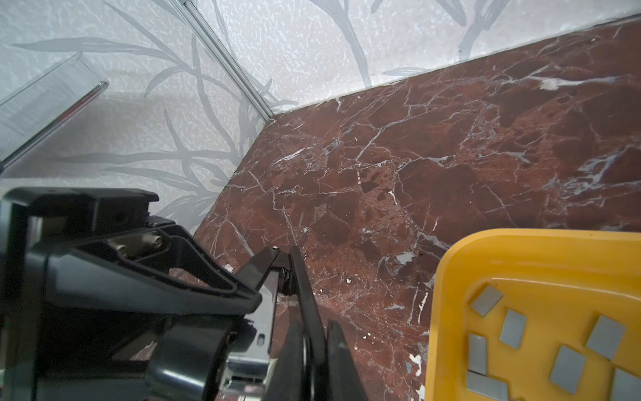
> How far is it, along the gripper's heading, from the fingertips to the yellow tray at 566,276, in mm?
78
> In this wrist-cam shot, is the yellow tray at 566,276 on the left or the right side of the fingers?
right
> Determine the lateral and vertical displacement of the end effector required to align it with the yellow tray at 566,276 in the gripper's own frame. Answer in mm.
214 right, 48 down
